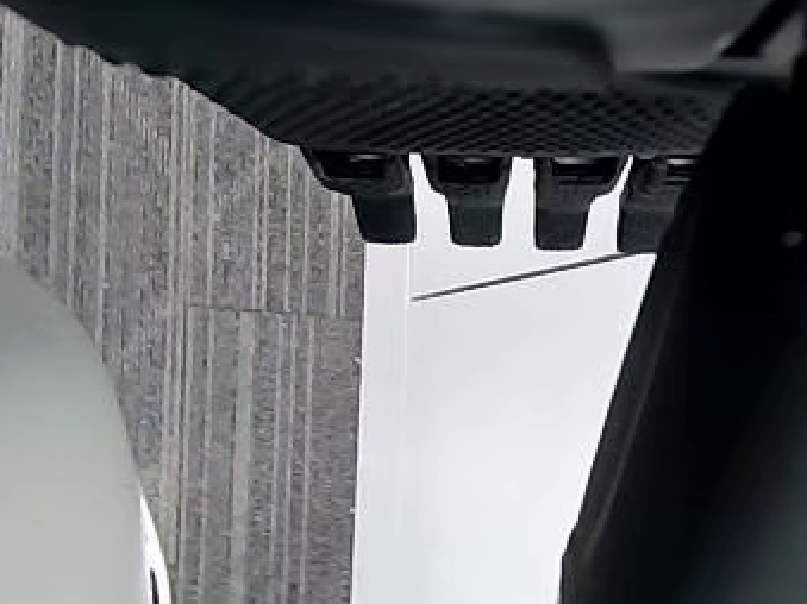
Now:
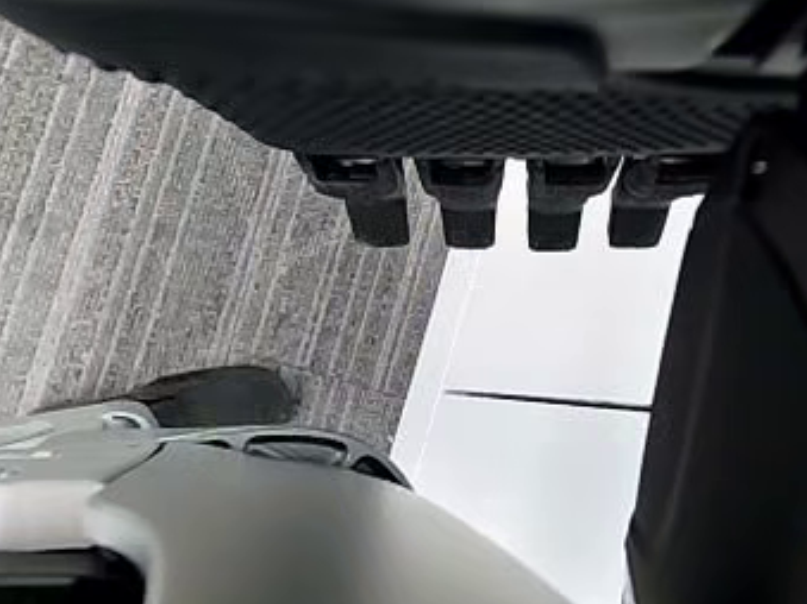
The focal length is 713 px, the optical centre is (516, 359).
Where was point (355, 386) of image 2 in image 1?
[313, 317]
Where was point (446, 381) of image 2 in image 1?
[407, 289]
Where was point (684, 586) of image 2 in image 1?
on the gripper
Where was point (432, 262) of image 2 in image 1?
hidden
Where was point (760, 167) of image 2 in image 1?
on the gripper
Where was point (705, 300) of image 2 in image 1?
on the gripper
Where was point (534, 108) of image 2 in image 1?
on the gripper
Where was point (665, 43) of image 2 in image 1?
on the gripper
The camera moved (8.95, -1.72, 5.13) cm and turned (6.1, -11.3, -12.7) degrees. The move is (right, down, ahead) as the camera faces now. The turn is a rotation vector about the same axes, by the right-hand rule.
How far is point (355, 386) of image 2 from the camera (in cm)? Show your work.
Same point in image 1: (313, 317)
Lens distortion: small
Without the rotation = (313, 317) rotated by (-6.1, 11.3, 12.7) degrees = (463, 366)
Disparity in x = 463 − 355 = 108 px
Pixels from centre = 463 − 516 = -53 px
Depth = (focal length × move right − pixels from centre × move ahead) ÷ disparity = (713 × 8.95 − (-53) × 5.13) ÷ 108 = (6381.35 − (-271.89)) ÷ 108 = 6653.24 ÷ 108 = 61.6 cm
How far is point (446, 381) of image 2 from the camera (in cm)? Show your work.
Same point in image 1: (407, 289)
Lens distortion: small
Without the rotation = (407, 289) rotated by (-6.1, 11.3, 12.7) degrees = (557, 359)
Disparity in x = 557 − 446 = 111 px
Pixels from centre = 557 − 516 = 41 px
Depth = (focal length × move right − pixels from centre × move ahead) ÷ disparity = (713 × 8.95 − 41 × 5.13) ÷ 111 = (6381.35 − 210.33) ÷ 111 = 6171.02 ÷ 111 = 55.6 cm
